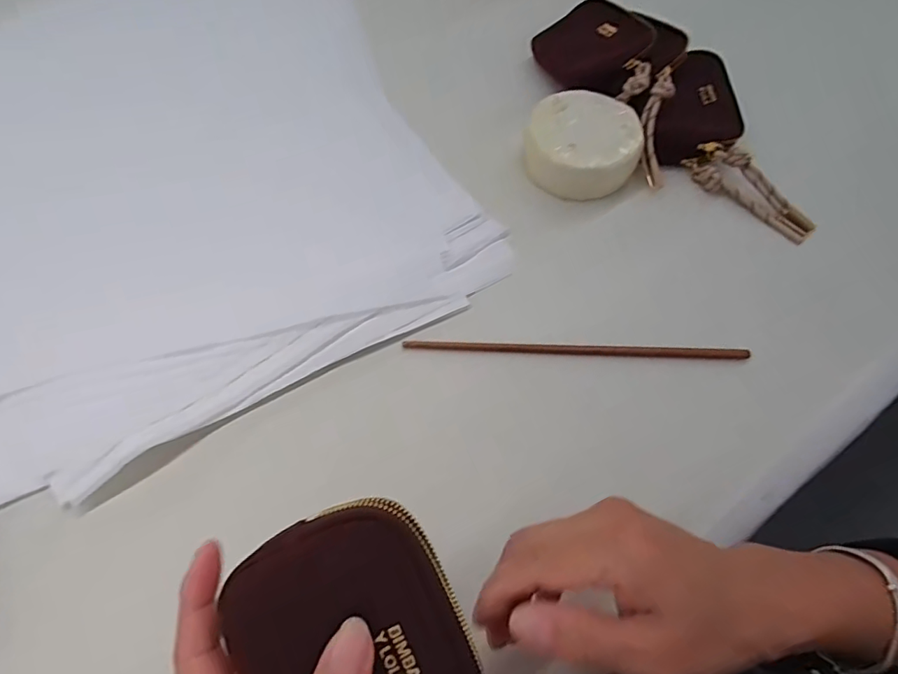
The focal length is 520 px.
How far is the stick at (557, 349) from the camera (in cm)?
37.5
